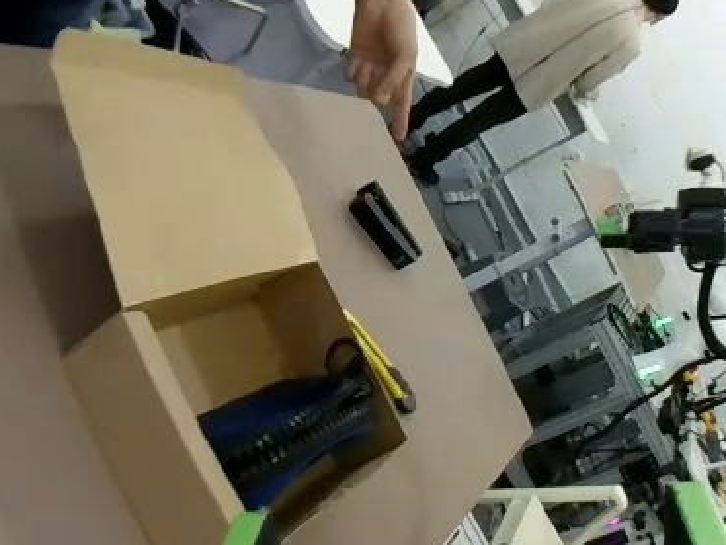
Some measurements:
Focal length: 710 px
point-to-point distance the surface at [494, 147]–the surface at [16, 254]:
381 cm
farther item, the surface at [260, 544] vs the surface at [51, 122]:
the surface at [51, 122]
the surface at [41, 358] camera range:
46 cm
